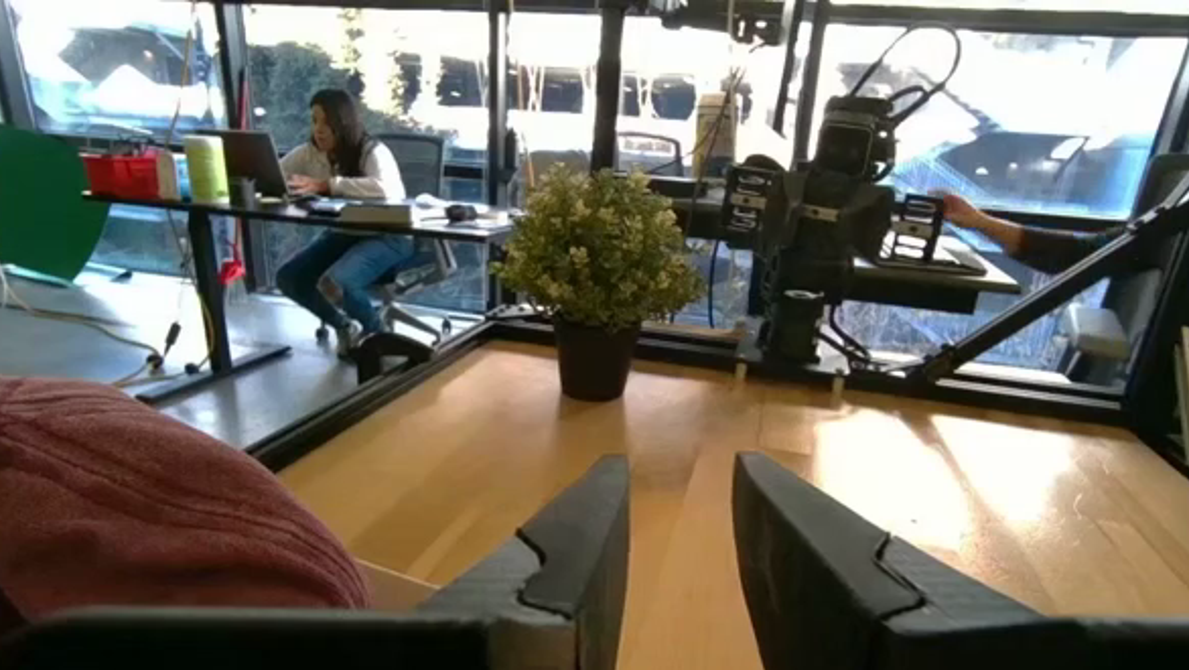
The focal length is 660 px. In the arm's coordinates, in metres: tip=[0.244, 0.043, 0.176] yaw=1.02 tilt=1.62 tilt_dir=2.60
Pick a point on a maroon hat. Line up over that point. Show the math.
Maroon hat: pixel (128, 514)
Where the gripper would land: below the image
Offset right in the image: about -0.120 m
Offset up in the image: about 0.031 m
Image right, in the arm's axes = (cos(yaw), sin(yaw)) = (cos(1.02), sin(1.02)) = (0.523, 0.852)
Image up, in the arm's axes = (-sin(yaw), cos(yaw)) = (-0.852, 0.523)
Move = offset right * image right + offset up * image up = -0.120 * (0.523, 0.852) + 0.031 * (-0.852, 0.523) = (-0.089, -0.086) m
New position = tip + move = (0.244, 0.043) + (-0.089, -0.086) = (0.155, -0.043) m
Length of the move = sqrt((-0.089)^2 + (-0.086)^2) = 0.124 m
Lined up already (within 0.02 m)? 0.124 >= 0.02, so no
